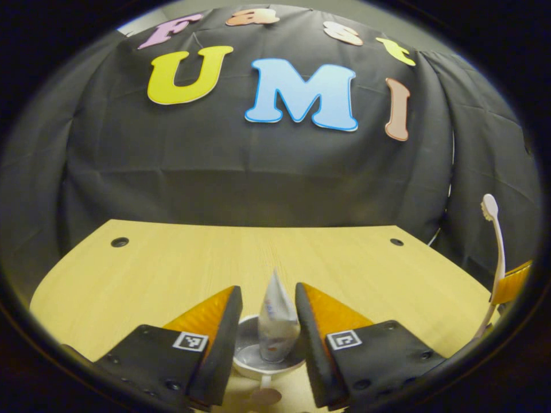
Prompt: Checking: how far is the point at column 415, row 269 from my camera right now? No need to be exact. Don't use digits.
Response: thirty-nine centimetres

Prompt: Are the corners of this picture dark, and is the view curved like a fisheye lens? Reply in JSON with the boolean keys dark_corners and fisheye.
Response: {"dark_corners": true, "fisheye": true}

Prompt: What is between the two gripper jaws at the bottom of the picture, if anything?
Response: A pale tube standing in a cup is between the jaws.

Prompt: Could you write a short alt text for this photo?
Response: A fisheye view of a robot gripper over a wooden desk, with colourful letters on a black curtain behind.

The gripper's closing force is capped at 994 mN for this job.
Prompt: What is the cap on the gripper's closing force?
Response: 994 mN

